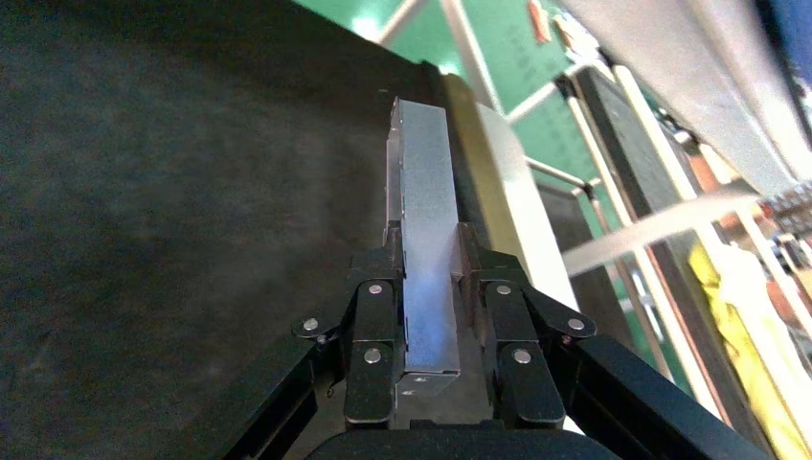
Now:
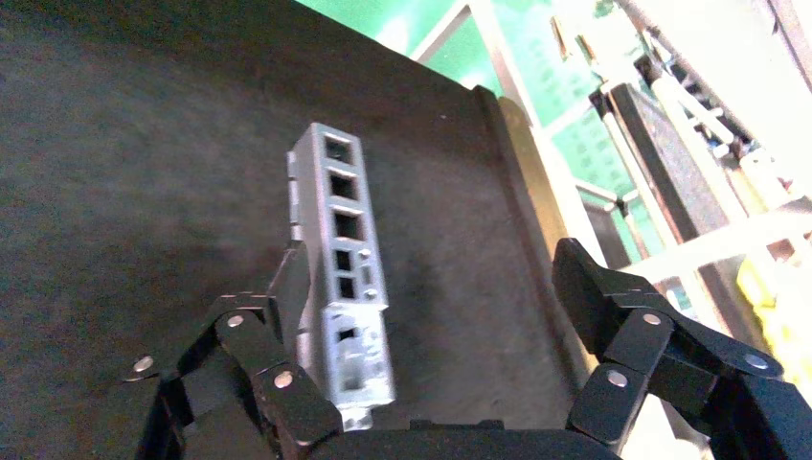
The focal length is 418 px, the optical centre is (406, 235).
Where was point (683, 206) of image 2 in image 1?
[640, 189]
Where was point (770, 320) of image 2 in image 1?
[716, 298]
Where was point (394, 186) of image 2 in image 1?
[324, 160]
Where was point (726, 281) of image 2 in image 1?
[677, 260]
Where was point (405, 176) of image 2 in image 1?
[337, 150]
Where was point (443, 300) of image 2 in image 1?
hidden
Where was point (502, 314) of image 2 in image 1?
hidden
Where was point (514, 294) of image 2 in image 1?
hidden
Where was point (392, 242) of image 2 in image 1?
[318, 216]
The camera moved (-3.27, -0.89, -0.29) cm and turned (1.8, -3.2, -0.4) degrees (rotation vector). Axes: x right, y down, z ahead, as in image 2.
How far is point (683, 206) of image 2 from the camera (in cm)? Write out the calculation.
Match in image 1: (640, 189)
Lens distortion: small
Corrected for the turn = (640, 189) rotated by (-1.8, 3.2, 0.4) degrees = (671, 203)
Shift in x = 671 - 683 = -12 px
Pixels from centre = 671 - 406 = 265 px
Depth = (focal length · move right - pixels from centre · move ahead) / shift = (418 · (-3.27) - 265 · (-0.29)) / (-12) = (-1366.86 - (-76.85)) / (-12) = -1290.01 / (-12) = 107.5 cm
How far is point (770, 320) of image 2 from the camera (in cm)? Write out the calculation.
Match in image 1: (716, 298)
Lens distortion: small
Corrected for the turn = (716, 298) rotated by (-1.8, 3.2, 0.4) degrees = (755, 317)
Shift in x = 755 - 770 = -15 px
Pixels from centre = 755 - 406 = 349 px
Depth = (focal length · move right - pixels from centre · move ahead) / shift = (418 · (-3.27) - 349 · (-0.29)) / (-15) = (-1366.86 - (-101.21)) / (-15) = -1265.65 / (-15) = 84.4 cm
